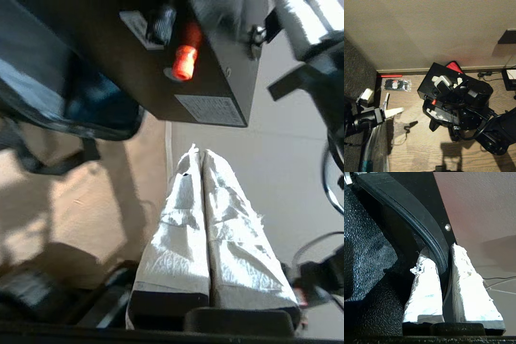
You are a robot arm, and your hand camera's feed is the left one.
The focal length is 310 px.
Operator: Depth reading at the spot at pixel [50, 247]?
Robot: Maybe 21.5 inches.
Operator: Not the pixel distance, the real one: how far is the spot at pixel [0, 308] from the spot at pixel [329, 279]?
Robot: The distance is about 22.5 inches.
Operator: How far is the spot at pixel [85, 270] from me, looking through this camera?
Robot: 25.4 inches.
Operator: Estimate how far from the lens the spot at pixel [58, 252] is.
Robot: I'd say 22.3 inches.
